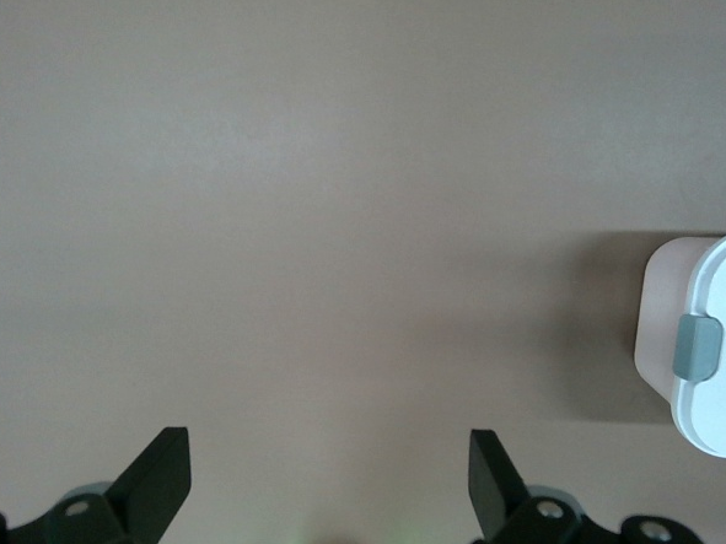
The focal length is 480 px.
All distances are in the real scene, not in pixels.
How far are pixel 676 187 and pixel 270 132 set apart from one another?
0.508 meters

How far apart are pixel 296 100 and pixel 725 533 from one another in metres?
0.830

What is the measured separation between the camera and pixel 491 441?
13.9cm

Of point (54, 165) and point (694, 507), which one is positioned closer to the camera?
point (54, 165)

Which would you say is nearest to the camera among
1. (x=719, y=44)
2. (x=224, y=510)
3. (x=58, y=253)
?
(x=719, y=44)

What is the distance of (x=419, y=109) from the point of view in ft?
1.918

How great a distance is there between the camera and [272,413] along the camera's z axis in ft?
2.168

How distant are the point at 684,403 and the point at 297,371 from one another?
447 mm

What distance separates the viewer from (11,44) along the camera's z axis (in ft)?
1.936

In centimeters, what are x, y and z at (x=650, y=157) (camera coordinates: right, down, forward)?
(35.3, -14.0, 58.3)

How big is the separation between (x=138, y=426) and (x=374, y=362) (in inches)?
13.86

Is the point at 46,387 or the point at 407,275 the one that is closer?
the point at 407,275

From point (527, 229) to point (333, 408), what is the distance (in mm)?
352

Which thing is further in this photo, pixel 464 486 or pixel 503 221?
pixel 464 486

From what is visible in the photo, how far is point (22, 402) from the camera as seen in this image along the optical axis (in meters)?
0.673

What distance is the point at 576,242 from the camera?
1.983 feet

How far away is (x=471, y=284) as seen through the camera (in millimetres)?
619

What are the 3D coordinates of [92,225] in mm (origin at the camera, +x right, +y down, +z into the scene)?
(-358, -62, 625)

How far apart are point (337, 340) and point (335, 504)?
9.72 inches

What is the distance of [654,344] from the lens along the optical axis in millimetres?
551

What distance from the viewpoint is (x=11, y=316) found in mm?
651

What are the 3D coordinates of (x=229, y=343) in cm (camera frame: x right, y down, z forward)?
(-18.2, 9.7, 64.6)

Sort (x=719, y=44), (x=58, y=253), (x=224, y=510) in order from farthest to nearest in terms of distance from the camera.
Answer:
(x=224, y=510) → (x=58, y=253) → (x=719, y=44)
